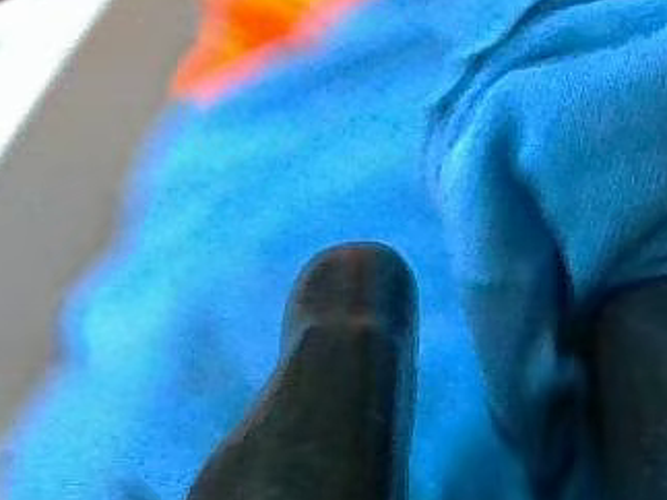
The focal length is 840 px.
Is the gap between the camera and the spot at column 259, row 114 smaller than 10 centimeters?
no
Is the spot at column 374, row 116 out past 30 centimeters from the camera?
no
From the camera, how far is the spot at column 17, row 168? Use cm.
33.1 centimeters
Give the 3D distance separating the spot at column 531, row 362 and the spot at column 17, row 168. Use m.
0.285 meters
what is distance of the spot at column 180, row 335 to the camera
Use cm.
15.5 centimeters
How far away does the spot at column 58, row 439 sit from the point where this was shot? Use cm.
15.9 centimeters
